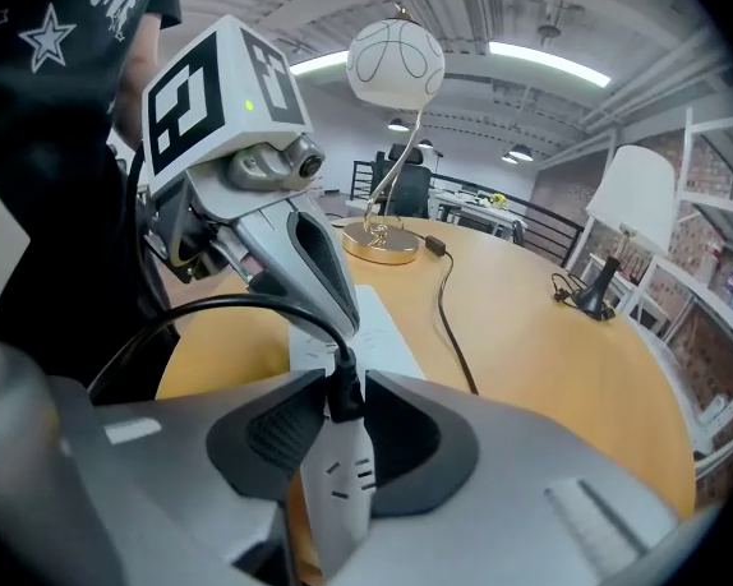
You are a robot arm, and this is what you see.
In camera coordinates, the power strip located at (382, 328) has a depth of 18.2 centimetres.
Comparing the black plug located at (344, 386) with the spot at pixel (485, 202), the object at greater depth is the spot at pixel (485, 202).
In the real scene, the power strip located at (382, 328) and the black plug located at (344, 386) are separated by 8.7 centimetres, point to point.
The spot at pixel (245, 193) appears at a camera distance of 7.6 centimetres.
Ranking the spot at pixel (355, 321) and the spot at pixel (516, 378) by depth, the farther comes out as the spot at pixel (516, 378).
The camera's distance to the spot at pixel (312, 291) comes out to 10.4 centimetres.
